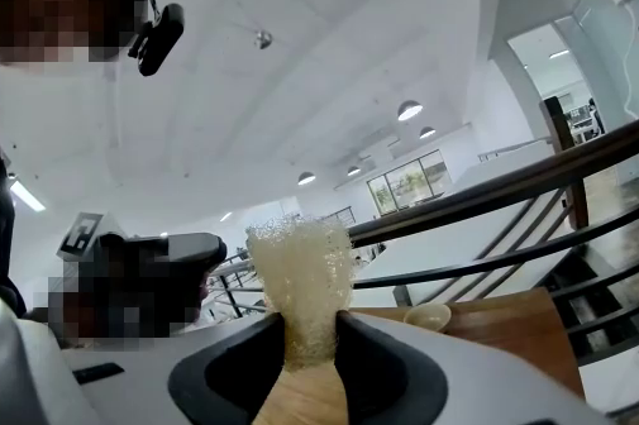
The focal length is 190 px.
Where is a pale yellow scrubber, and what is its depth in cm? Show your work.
Pixel: (303, 259)
Endpoints: (268, 300), (352, 274)
Apparent size = √((352 − 268)² + (300 − 274)²) = 88 px
Real size ≈ 5.2 cm
Depth = focal length × real size ÷ apparent size = 190 × 5.2 ÷ 88 = 11.2 cm
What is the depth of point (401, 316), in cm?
51.5
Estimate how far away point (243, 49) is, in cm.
213.9
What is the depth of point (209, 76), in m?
2.328
